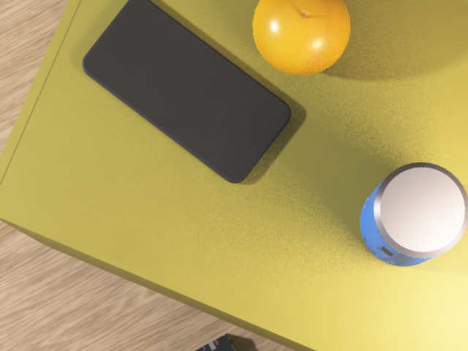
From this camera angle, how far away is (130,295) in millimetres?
1598

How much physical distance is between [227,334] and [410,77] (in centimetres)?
45.0

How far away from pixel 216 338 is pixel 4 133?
302 millimetres

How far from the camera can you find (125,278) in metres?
1.589

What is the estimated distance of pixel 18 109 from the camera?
1618 millimetres

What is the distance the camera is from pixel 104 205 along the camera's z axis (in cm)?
119.5

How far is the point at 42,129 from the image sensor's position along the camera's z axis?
1.202 meters

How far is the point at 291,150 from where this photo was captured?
1.201 meters

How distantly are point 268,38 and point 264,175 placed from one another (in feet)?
0.363

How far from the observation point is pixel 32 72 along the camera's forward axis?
1623mm

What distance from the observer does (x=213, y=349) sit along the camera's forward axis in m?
1.563

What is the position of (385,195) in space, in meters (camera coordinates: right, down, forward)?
(0.104, 0.014, 1.074)

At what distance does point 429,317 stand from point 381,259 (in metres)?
0.058

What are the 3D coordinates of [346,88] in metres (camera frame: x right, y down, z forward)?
(0.087, -0.066, 1.206)

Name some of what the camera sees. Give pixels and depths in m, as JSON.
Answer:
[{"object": "can", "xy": [414, 214], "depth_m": 1.073}]
